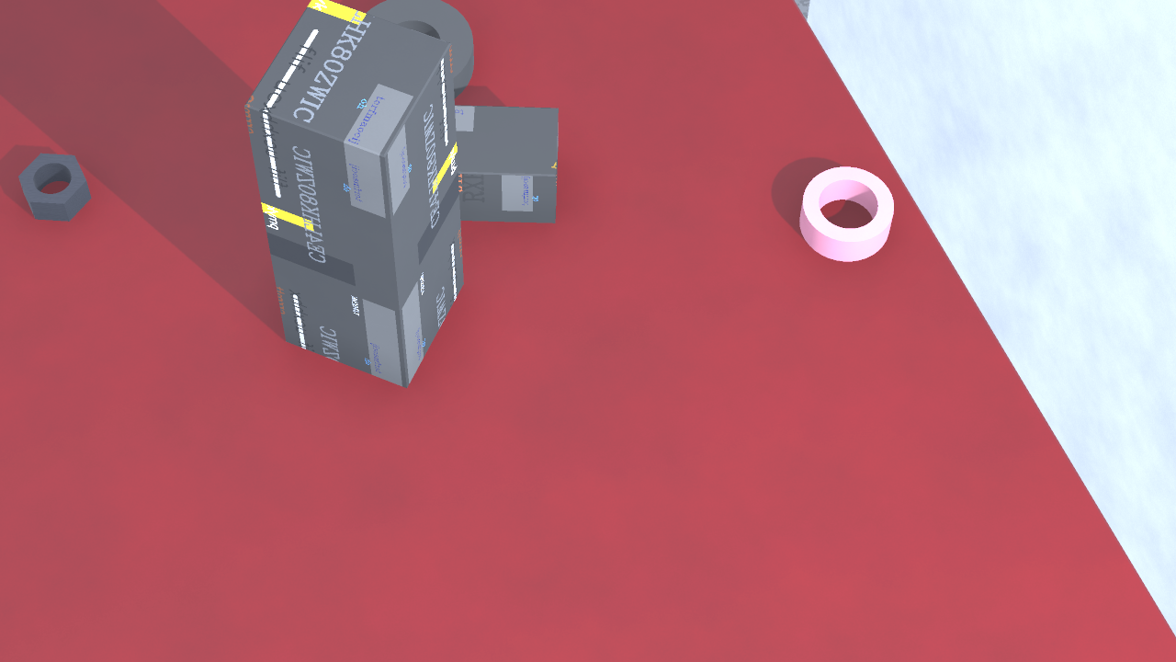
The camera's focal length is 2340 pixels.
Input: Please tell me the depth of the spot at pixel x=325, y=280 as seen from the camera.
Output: 1.16 m.
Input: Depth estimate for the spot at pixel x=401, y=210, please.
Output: 1.10 m.
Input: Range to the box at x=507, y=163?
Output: 1.24 m.
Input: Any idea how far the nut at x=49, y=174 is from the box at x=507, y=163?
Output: 0.25 m.
